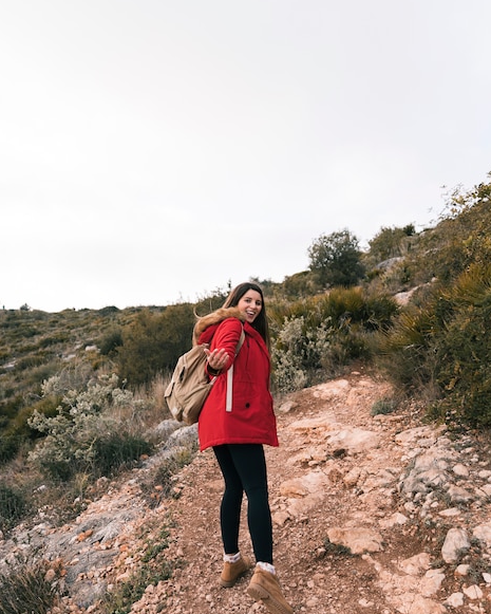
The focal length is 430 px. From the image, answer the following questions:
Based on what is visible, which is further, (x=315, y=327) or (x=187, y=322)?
(x=187, y=322)

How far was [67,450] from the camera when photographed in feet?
18.6

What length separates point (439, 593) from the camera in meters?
2.23

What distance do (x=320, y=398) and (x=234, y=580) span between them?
3.45 m

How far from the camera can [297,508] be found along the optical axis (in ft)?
11.5

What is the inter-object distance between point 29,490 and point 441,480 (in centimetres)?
510

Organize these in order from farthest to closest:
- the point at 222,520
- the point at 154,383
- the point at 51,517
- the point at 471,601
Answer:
the point at 154,383 > the point at 51,517 > the point at 222,520 > the point at 471,601

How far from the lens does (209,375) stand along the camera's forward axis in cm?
251

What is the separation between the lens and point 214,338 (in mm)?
2422

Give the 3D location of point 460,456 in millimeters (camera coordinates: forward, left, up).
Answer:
(3214, -1635, -1132)

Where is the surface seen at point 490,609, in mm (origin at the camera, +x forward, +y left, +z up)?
(2043, -1191, -1469)

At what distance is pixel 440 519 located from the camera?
2.70m

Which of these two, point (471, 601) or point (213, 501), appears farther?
point (213, 501)

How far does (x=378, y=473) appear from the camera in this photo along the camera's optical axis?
358cm

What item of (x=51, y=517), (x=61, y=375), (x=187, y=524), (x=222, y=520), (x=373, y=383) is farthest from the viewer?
(x=61, y=375)

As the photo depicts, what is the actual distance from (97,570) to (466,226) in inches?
261

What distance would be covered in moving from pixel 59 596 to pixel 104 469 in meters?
2.27

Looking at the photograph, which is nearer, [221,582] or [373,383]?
[221,582]

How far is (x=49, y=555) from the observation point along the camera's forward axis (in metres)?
3.86

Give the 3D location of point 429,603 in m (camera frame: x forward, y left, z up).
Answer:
(2.18, -0.95, -1.54)

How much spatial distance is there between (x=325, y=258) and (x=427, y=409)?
11.3m

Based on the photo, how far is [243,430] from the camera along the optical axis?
2314 millimetres

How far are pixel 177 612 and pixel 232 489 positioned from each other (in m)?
0.86
